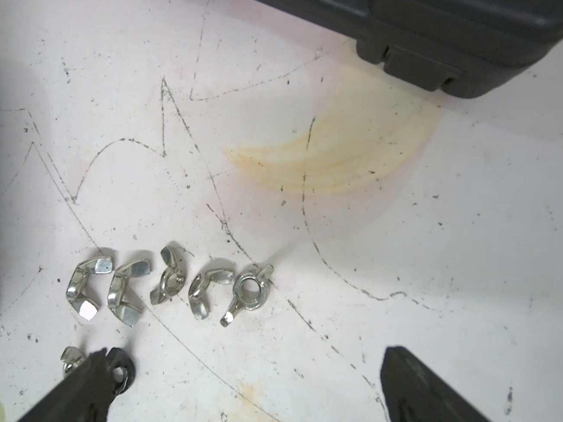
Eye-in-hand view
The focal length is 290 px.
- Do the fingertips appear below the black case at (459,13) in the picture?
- yes
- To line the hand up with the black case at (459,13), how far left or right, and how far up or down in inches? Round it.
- 3 inches right / 4 inches up
